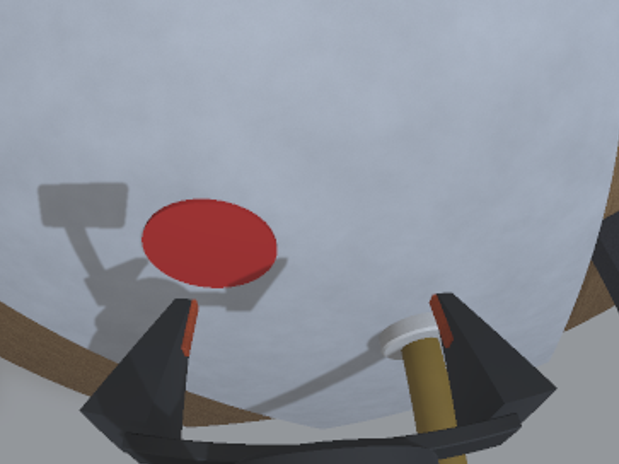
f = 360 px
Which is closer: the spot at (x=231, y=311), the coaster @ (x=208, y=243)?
the coaster @ (x=208, y=243)
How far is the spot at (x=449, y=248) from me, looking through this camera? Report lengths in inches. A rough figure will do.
11in
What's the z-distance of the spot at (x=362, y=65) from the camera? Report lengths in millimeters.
159mm
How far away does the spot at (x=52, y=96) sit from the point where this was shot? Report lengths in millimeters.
147mm
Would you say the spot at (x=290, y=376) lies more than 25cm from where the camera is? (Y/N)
Y
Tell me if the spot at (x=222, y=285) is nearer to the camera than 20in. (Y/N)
Y
